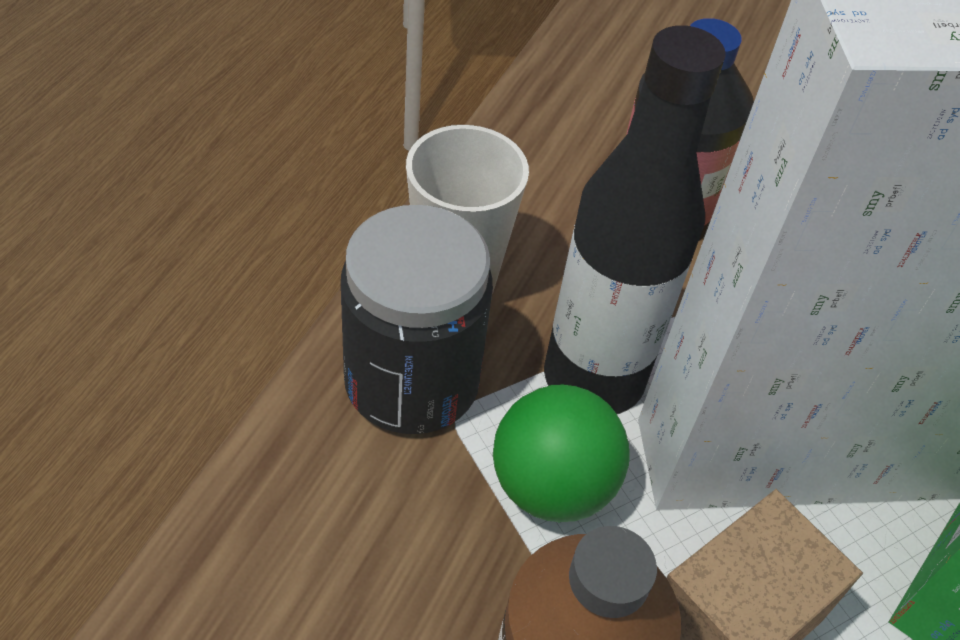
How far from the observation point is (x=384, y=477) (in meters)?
0.564

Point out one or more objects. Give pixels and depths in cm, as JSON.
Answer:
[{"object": "jar", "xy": [414, 317], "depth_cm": 49.7}, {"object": "box", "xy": [762, 578], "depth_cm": 47.9}]

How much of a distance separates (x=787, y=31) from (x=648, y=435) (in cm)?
25.5

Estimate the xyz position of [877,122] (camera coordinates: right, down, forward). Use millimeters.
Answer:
(132, -65, 352)

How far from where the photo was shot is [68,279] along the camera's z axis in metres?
1.801

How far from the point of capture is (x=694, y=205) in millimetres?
485

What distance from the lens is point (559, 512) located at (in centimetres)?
51.7

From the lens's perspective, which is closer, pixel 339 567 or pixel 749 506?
pixel 339 567

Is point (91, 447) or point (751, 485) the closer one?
point (751, 485)

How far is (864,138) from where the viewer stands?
0.357m

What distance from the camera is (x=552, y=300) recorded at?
64.8 centimetres

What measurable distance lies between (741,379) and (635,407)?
0.454 feet

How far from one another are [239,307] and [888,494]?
1.379 m

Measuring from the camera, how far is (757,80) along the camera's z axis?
0.795 metres

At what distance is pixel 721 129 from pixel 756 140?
199 millimetres

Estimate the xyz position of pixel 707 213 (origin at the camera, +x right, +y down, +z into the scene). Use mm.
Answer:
(143, -67, 666)

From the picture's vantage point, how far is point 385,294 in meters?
0.497

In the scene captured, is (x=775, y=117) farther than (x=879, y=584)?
No
